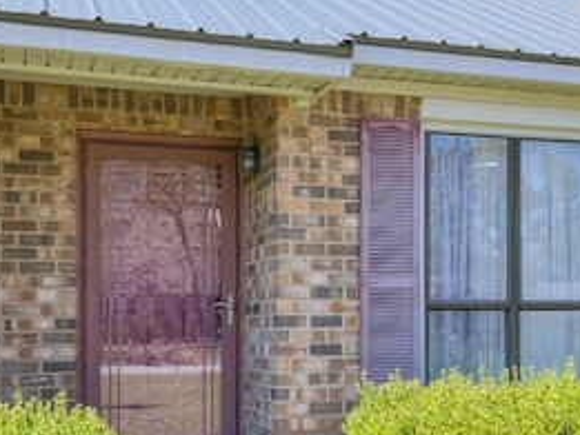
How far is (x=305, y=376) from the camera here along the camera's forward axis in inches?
232

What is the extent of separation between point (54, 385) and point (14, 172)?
1472 mm

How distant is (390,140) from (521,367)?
1.94 meters

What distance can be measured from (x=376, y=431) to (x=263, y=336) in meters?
1.52

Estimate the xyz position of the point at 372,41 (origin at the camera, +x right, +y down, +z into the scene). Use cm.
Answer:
(52, -109, 577)

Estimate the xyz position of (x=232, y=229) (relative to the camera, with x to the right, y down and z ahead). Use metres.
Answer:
(-0.42, 0.10, 6.81)

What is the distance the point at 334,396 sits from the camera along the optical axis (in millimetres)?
5954

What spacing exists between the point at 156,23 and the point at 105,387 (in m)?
2.68

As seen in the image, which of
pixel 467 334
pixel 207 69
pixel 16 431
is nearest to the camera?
pixel 16 431

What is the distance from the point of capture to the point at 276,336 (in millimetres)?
5881

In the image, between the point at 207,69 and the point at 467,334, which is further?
the point at 467,334

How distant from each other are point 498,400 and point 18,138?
11.9 feet

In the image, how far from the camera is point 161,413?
21.8 feet

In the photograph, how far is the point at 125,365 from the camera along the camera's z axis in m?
6.58

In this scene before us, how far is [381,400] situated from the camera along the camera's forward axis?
17.3ft

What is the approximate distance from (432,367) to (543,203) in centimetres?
152

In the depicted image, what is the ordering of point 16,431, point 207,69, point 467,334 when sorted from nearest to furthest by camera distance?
point 16,431
point 207,69
point 467,334

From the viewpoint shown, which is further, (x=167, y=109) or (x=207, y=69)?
(x=167, y=109)

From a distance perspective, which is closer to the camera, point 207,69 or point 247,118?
point 207,69

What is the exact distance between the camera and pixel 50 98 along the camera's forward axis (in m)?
6.42

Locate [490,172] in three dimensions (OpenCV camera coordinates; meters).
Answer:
(1.47, -0.33, 6.65)

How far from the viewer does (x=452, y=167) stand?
6571 millimetres

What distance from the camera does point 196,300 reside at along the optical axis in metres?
6.76
